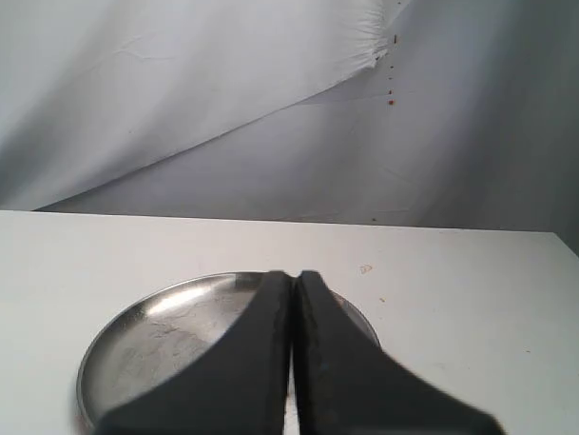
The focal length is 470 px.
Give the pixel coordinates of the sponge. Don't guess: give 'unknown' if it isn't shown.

unknown

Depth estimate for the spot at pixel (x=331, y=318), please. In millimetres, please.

It's 97mm away.

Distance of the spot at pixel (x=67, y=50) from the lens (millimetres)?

It's roughly 830mm from the lens.

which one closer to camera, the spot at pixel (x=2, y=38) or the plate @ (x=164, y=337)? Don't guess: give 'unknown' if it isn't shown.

The plate @ (x=164, y=337) is closer to the camera.

